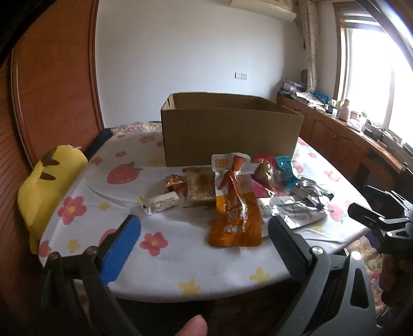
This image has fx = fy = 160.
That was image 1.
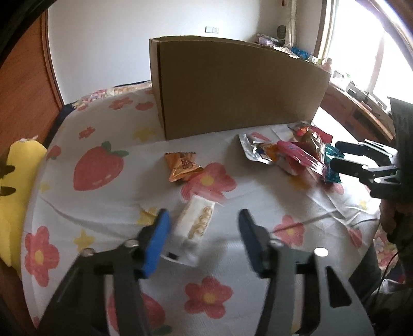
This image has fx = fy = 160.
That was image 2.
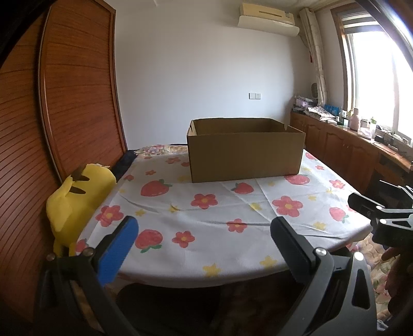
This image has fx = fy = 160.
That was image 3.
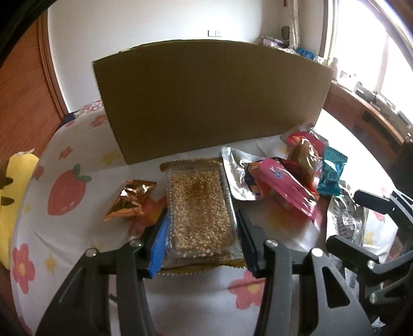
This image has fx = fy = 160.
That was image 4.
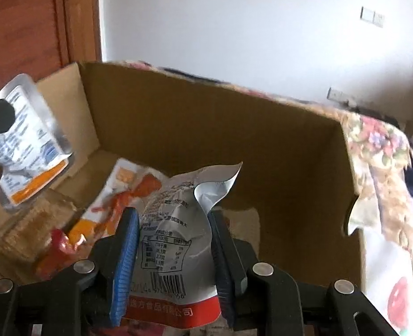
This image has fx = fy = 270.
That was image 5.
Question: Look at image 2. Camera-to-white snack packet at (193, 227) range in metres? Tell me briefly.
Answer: Roughly 0.117 m from the viewpoint.

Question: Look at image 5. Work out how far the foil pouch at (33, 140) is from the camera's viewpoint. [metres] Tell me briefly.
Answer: Approximately 0.154 m.

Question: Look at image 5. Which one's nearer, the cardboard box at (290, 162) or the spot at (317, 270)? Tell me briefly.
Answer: The spot at (317, 270), by the look of it.

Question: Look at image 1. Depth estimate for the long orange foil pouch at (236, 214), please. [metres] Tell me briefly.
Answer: Its depth is about 0.203 m.

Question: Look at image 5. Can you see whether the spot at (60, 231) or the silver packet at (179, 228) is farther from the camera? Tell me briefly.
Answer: Farther: the spot at (60, 231)

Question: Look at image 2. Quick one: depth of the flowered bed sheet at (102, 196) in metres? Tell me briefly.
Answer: About 0.138 m from the camera.

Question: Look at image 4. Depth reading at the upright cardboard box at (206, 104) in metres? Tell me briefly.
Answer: 0.145 m from the camera.

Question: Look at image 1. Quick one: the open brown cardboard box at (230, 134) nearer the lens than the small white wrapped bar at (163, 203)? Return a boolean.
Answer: False

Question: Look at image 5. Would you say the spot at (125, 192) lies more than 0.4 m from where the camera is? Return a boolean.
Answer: False

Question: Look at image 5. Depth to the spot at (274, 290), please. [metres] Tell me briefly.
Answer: 0.073 m or so.

